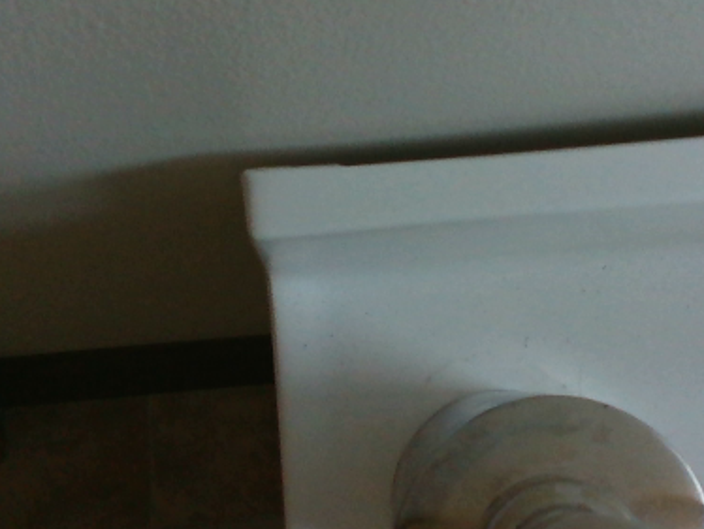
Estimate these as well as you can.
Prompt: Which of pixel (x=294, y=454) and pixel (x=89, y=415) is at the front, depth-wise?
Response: pixel (x=294, y=454)

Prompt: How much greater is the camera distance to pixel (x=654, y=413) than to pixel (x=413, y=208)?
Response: 5.7 cm

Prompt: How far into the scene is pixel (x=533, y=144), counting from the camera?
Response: 33.5 cm

